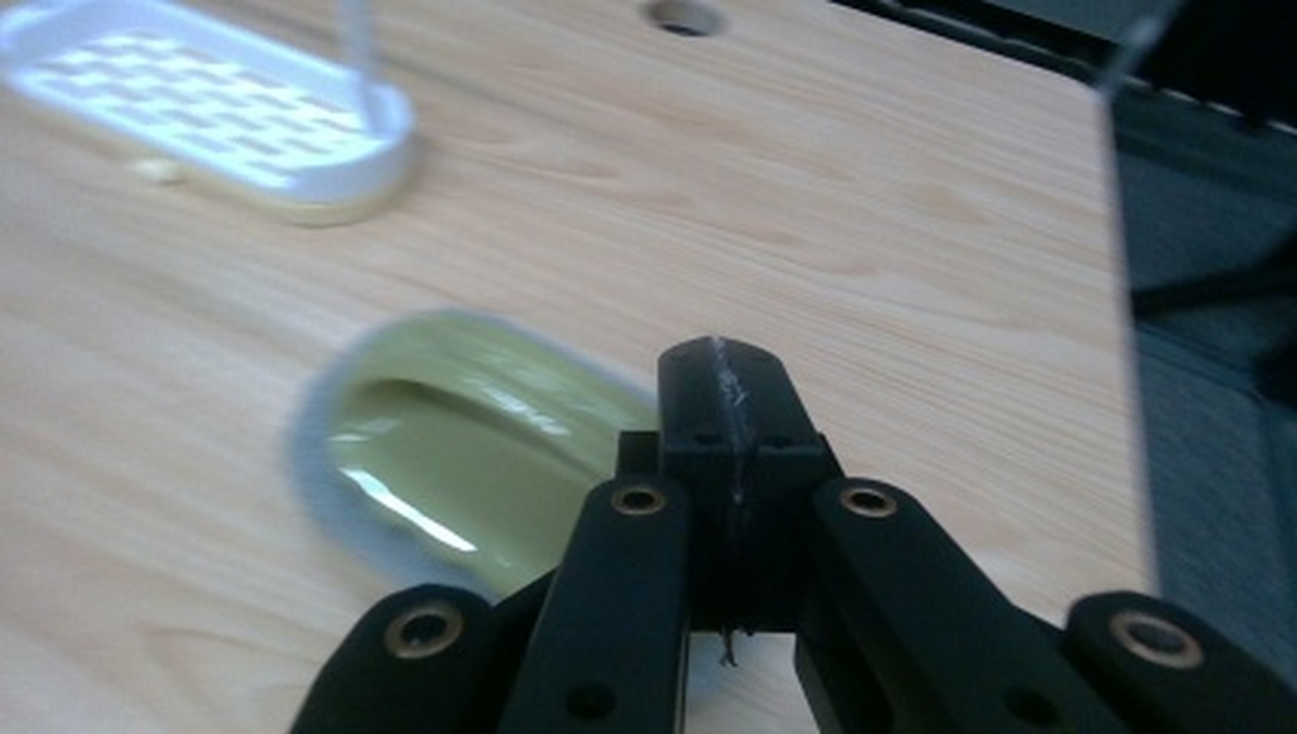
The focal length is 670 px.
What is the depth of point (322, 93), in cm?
27.5
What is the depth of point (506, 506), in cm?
18.6
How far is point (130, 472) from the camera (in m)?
0.18
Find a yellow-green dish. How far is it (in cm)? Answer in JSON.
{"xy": [478, 420], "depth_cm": 20.1}
